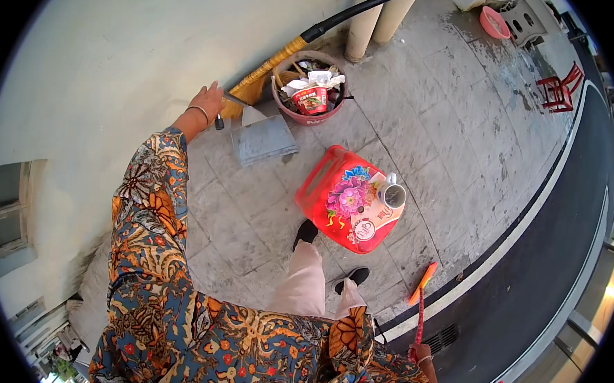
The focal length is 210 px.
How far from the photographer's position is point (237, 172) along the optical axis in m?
1.172

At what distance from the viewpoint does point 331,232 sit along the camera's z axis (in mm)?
721

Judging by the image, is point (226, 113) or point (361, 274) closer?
point (226, 113)

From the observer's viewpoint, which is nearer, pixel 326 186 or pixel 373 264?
pixel 326 186

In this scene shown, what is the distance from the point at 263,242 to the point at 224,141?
63.6cm

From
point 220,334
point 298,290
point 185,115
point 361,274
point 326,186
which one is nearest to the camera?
point 220,334

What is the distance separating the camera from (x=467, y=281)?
1.325 m

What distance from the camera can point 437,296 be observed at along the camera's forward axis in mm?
1367

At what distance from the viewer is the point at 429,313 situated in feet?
4.429

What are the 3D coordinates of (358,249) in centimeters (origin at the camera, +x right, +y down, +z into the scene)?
(18.9, 21.4, 74.3)

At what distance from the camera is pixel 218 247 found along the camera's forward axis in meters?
1.251

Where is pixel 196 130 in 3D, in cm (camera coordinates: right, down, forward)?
(-23.3, -13.1, 39.3)

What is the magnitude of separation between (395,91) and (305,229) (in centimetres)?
98.1

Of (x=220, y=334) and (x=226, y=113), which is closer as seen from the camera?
(x=220, y=334)

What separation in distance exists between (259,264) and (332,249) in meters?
0.461

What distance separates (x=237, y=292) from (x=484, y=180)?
6.434 feet

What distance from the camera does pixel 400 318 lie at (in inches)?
54.06

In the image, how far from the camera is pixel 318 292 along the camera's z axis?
0.634 metres

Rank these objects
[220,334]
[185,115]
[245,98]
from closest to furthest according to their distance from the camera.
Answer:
[220,334]
[185,115]
[245,98]

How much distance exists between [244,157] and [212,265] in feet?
2.470

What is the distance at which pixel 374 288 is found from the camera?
125.9 cm

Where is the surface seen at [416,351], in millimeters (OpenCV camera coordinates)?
(340, 493, 448)

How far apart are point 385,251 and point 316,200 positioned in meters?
0.768
